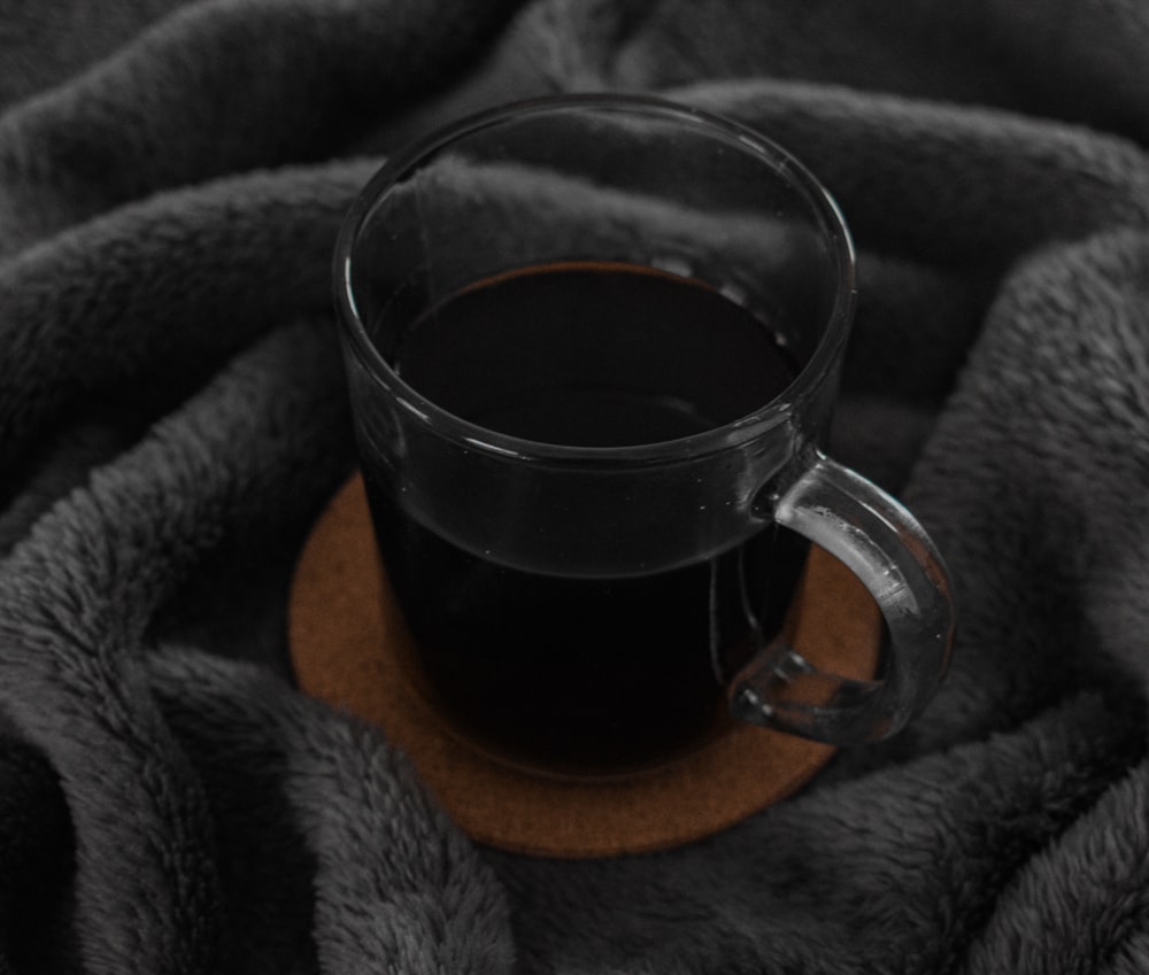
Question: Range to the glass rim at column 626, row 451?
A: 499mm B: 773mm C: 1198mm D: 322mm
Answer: D

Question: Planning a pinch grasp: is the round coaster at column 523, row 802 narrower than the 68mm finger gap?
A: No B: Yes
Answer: A

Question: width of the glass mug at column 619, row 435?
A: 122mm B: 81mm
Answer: B

